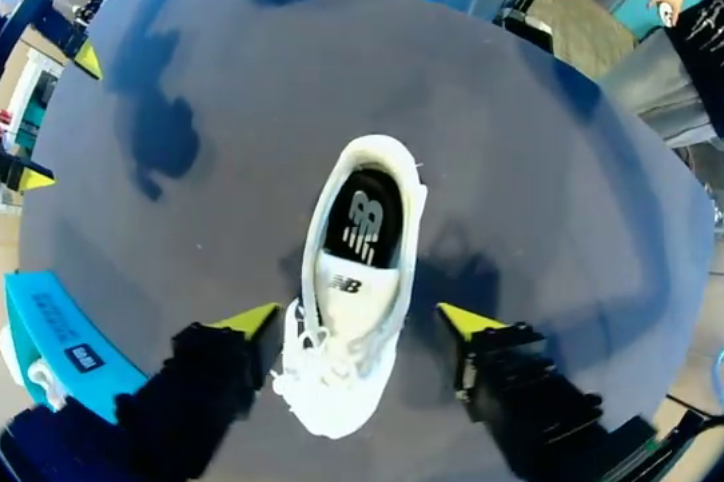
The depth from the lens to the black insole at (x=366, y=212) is 23.7 centimetres.
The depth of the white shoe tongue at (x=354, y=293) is 17.9 centimetres.
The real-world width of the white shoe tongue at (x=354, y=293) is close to 5.2 centimetres.
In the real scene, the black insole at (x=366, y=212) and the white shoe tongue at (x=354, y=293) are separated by 7.7 centimetres, point to point.
